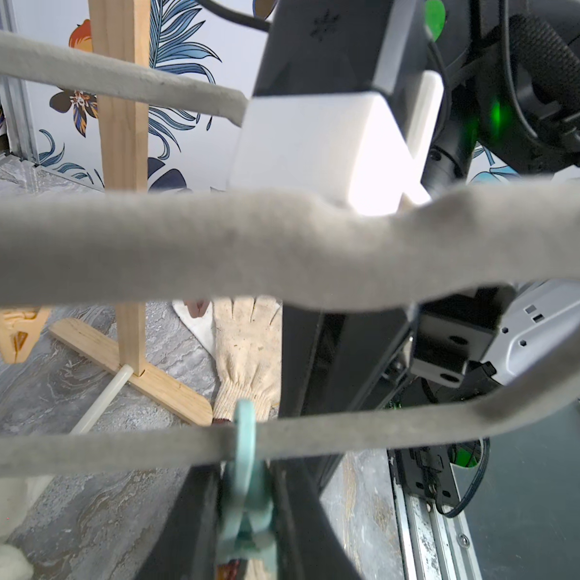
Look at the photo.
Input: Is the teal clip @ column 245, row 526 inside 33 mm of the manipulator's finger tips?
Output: Yes
